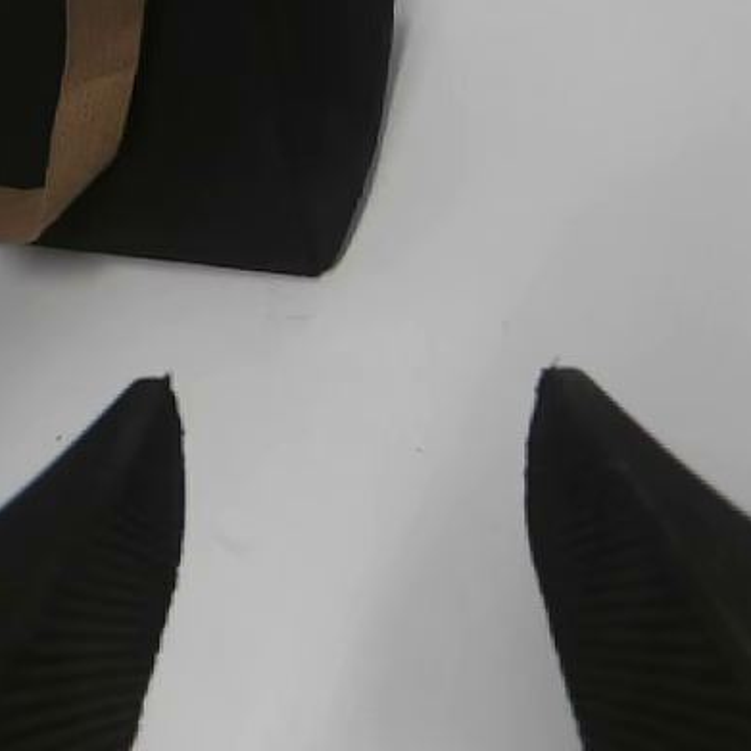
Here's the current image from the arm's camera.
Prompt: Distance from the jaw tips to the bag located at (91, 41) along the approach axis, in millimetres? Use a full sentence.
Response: In the pointing direction, the distance still to close between the jaws and the bag located at (91, 41) is 240 millimetres.

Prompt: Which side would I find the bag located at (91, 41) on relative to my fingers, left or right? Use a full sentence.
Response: Compared with the jaws, the bag located at (91, 41) is off to the left.

